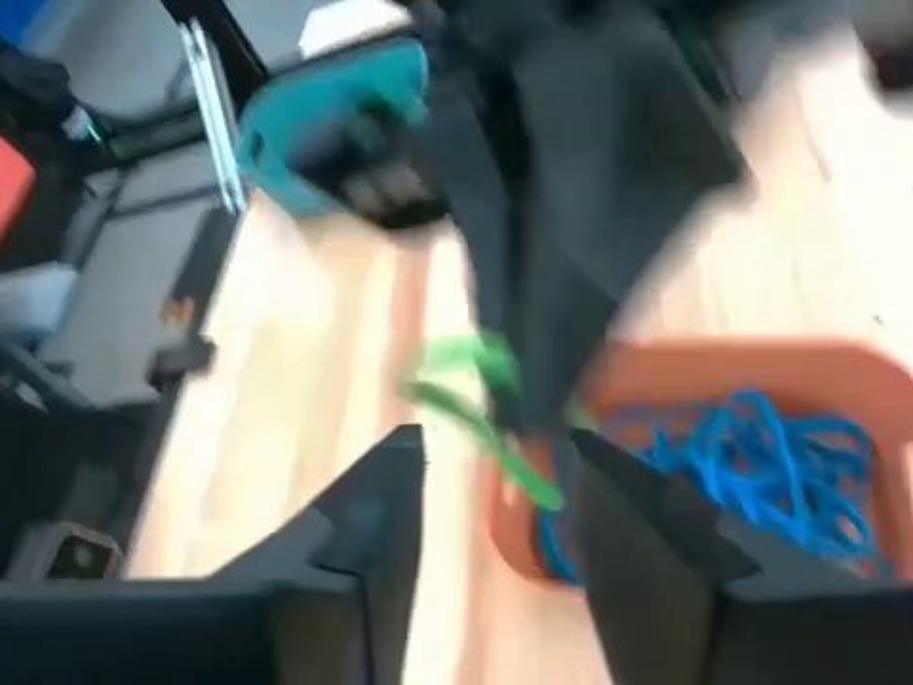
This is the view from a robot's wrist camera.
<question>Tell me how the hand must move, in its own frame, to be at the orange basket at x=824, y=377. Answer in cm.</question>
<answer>Right by 14.2 centimetres, then down by 4.2 centimetres, then forward by 12.7 centimetres.</answer>
